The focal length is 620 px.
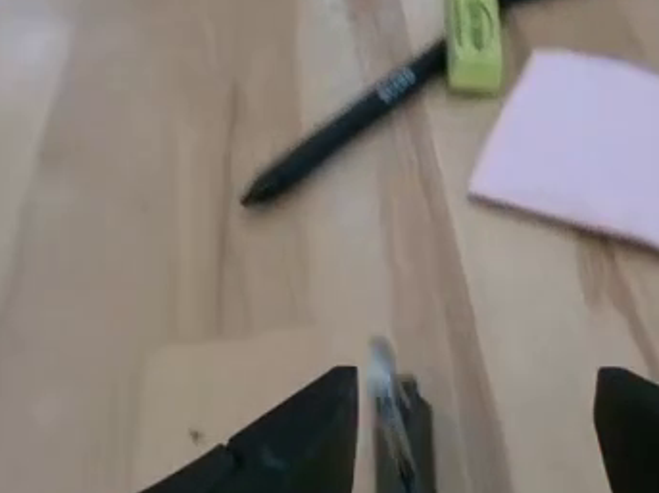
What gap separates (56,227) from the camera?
8.42 inches

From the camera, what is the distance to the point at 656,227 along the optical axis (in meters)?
0.18

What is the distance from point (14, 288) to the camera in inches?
7.88

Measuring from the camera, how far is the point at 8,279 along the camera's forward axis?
0.20 m

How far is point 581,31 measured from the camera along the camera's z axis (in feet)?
0.82

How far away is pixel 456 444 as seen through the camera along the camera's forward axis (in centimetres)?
15.1

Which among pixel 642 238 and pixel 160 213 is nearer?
pixel 642 238

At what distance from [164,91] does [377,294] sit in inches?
5.01

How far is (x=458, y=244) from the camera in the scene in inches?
7.49

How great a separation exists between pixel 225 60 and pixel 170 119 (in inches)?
1.50

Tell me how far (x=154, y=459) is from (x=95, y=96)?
0.15 m

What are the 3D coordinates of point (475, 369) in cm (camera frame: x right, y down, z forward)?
(4.0, 3.3, 16.3)

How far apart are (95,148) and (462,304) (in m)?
0.14

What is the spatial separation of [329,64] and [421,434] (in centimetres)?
15.8

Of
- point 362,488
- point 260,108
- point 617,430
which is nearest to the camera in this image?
point 617,430

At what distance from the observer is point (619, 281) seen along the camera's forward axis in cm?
17.4

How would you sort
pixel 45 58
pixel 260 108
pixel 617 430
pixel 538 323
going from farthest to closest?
pixel 45 58
pixel 260 108
pixel 538 323
pixel 617 430

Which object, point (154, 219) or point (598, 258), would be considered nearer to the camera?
point (598, 258)

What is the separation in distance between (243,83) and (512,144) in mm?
107

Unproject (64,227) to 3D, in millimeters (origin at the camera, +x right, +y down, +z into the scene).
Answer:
(-84, -6, 214)

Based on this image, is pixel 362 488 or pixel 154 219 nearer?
pixel 362 488

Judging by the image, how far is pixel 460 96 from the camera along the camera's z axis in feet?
0.76

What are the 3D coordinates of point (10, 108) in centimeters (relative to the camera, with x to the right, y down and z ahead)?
(-11.8, -5.1, 25.5)
